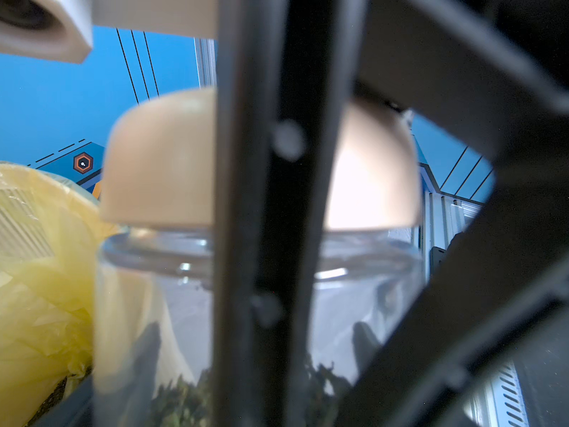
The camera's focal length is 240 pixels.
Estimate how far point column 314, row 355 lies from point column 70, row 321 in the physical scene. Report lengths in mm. 330mm
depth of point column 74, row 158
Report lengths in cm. 46.9cm
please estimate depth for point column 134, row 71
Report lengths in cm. 53.5cm
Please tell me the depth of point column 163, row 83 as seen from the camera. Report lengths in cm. 62.0cm
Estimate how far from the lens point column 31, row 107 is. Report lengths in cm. 37.7cm
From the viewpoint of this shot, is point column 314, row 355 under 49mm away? no
